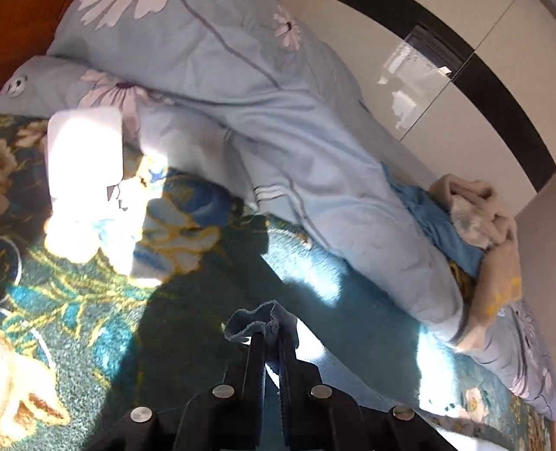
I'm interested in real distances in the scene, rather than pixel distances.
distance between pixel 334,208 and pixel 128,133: 0.234m
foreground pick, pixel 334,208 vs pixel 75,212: pixel 75,212
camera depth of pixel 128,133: 0.244m
